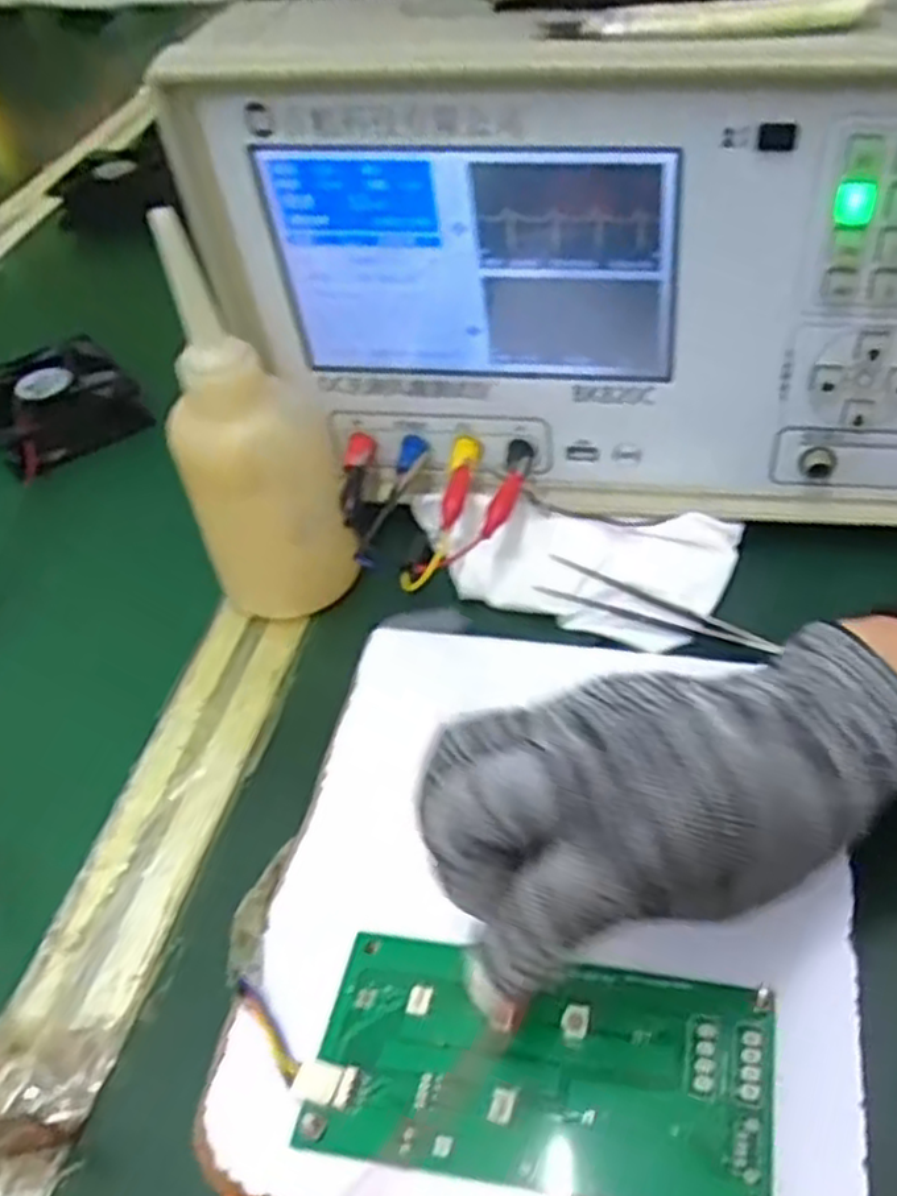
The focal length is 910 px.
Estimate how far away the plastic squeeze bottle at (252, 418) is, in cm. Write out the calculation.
Edges: (156, 207), (312, 615)
Actual span ≈ 17.7 cm
Apparent span = sqrt((312 - 156)^2 + (615 - 207)^2) = 437 px
Distance = focal length * actual span / apparent span = 910 * 17.7 / 437 = 36.9 cm
